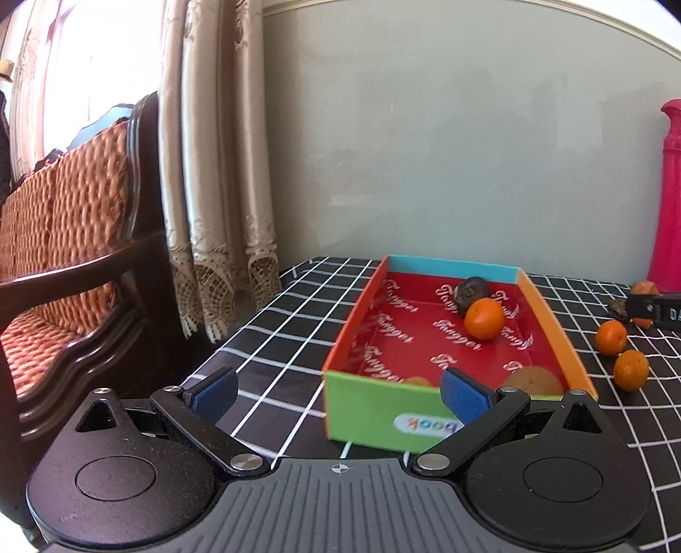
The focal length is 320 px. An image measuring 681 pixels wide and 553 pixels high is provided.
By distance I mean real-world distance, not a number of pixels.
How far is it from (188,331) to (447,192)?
0.553 meters

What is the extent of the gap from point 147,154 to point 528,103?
74.2 cm

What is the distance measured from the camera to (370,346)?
304 millimetres

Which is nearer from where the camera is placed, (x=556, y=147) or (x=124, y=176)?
(x=556, y=147)

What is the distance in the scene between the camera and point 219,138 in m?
0.487

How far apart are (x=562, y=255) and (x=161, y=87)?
0.804 m

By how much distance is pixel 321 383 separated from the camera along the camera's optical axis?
25.5cm

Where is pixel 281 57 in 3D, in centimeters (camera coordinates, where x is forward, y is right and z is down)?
(50.5, -12.2, -48.0)

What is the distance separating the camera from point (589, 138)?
0.394 meters

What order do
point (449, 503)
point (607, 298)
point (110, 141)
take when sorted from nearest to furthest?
point (449, 503), point (607, 298), point (110, 141)

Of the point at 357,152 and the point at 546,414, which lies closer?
the point at 546,414

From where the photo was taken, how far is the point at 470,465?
0.062 meters

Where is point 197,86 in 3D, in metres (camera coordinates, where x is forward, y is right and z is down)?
(0.413, -0.243, -0.352)

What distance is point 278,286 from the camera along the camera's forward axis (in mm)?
618

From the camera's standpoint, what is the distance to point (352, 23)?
44.4 cm

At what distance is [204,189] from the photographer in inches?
19.08

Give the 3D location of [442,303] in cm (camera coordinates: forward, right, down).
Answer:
(38.2, 12.5, 1.1)

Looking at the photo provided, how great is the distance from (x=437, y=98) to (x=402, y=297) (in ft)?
1.207

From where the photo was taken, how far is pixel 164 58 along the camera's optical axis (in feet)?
1.286

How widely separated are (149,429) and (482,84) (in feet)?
2.038

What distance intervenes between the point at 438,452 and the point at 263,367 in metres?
0.234

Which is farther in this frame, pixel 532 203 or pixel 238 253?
pixel 238 253

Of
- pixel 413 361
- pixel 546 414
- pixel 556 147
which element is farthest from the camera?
pixel 556 147
